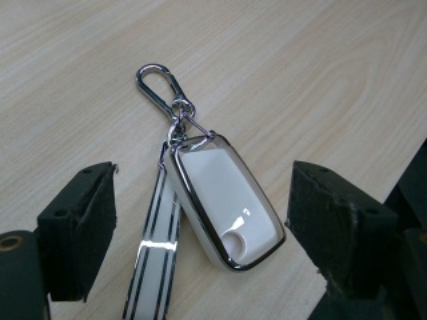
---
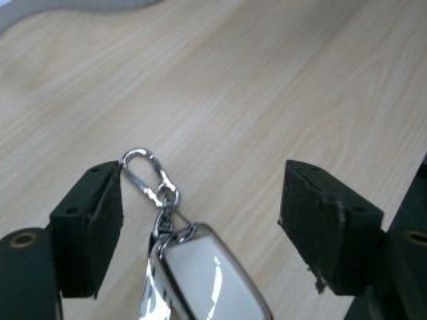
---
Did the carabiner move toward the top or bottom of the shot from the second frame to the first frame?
top

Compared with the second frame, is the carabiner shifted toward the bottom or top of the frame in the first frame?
top

